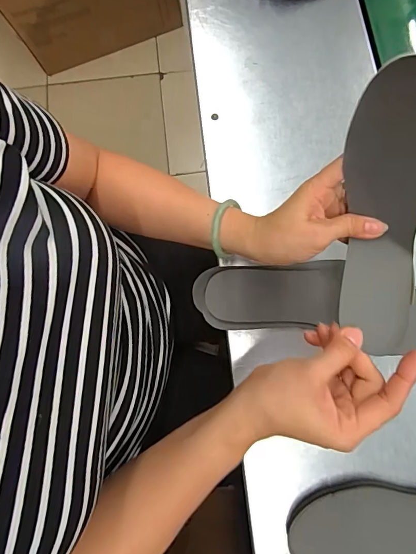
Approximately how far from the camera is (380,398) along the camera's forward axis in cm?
29.0

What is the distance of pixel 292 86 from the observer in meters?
0.456

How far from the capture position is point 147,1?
45.18 inches

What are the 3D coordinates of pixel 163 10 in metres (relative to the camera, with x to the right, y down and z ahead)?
(-0.161, -0.955, 1.201)

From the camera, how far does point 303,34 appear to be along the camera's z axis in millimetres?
459

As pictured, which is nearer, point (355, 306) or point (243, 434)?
point (243, 434)

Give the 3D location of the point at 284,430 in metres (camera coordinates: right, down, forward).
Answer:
(0.059, 0.109, 0.303)

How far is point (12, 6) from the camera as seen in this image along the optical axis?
3.214ft

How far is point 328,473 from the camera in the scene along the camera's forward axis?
42.6 cm

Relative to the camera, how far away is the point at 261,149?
45.3cm

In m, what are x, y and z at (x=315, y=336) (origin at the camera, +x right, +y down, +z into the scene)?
(0.095, 0.047, 0.335)

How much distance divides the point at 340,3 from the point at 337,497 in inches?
23.90

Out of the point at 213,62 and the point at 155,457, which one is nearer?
the point at 155,457

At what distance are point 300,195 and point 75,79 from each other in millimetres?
1273

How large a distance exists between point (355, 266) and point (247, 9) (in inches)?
15.69

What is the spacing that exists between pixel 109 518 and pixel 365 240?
30.6 centimetres

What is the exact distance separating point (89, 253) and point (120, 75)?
4.060ft

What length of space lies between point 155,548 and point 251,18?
1.928 ft

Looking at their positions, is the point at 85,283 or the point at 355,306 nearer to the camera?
the point at 85,283

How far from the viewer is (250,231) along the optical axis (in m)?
0.350

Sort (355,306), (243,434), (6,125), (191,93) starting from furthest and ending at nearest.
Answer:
(191,93), (355,306), (243,434), (6,125)

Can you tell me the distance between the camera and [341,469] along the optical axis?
42.5 centimetres

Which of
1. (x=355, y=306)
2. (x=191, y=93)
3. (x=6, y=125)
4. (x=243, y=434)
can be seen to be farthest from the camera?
(x=191, y=93)
